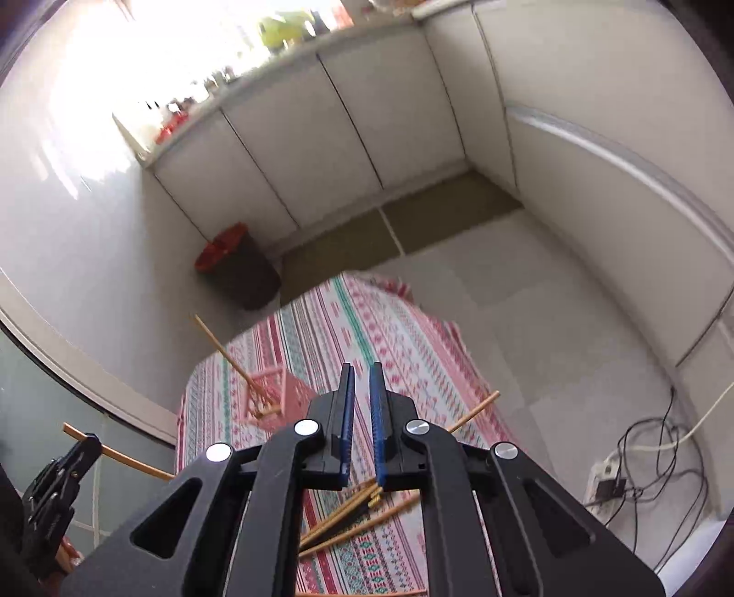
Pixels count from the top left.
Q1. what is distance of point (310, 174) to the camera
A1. Depth: 106.8 cm.

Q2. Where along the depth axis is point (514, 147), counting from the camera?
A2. Somewhere near 68.7 cm.

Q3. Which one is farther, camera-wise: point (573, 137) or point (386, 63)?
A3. The more distant is point (386, 63).

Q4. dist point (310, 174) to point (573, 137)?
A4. ~96.0 cm

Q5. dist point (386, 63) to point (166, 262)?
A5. Around 111.5 cm.

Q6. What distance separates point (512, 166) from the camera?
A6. It's about 76.6 cm away.

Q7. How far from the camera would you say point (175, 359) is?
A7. About 76.7 cm from the camera.

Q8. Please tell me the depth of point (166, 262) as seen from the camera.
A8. It's 86.7 cm away.

